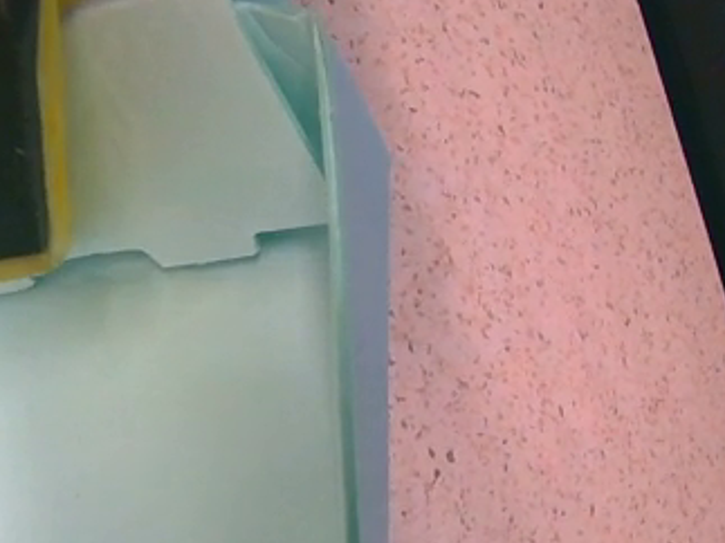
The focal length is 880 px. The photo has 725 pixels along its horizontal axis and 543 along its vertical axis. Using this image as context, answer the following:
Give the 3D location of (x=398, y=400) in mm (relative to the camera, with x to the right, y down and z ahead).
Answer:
(11, 40, 269)

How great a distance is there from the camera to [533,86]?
0.37 metres

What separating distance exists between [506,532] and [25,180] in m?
0.24

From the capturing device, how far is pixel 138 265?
16.4 cm

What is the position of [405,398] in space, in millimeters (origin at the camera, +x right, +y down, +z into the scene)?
(13, 39, 271)

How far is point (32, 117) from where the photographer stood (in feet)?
0.28

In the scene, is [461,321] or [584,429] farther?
[584,429]

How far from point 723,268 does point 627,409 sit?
16.0 cm

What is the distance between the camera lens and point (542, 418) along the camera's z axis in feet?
1.05

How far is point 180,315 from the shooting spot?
16.0 cm

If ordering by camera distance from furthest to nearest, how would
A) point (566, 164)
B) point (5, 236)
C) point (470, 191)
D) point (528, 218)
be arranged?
point (566, 164) > point (528, 218) > point (470, 191) > point (5, 236)

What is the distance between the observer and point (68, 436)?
0.16 meters

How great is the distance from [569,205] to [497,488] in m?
0.13

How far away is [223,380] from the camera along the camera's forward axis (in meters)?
0.15

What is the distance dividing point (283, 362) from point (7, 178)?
7.1 cm

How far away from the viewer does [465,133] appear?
328 mm

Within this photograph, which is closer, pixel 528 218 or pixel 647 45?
pixel 528 218

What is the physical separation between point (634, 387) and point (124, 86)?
0.962 ft

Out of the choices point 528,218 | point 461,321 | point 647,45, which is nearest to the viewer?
point 461,321

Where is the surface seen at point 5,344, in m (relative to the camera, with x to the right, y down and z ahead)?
(-0.068, 0.014, 0.167)

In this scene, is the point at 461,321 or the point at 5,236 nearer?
the point at 5,236

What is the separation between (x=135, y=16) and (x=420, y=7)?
8.33 inches

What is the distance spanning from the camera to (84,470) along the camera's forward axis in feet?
0.51
